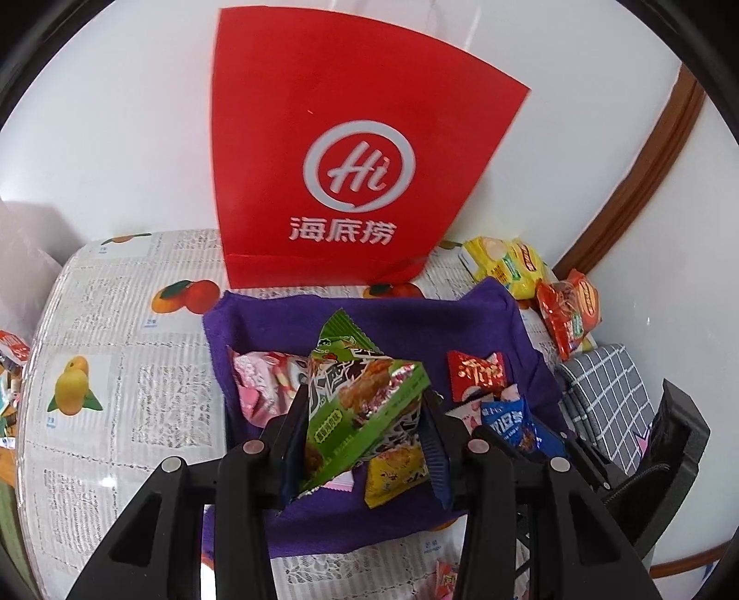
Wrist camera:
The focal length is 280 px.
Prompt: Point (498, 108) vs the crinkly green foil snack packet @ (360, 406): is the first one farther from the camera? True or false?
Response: true

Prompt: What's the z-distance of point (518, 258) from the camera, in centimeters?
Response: approximately 38.6 cm

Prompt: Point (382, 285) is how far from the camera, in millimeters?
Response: approximately 342 mm

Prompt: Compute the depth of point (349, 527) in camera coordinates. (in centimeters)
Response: approximately 16.4 cm

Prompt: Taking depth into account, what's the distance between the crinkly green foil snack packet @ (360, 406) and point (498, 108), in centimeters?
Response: approximately 22.7 cm

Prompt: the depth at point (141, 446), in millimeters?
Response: approximately 165 mm

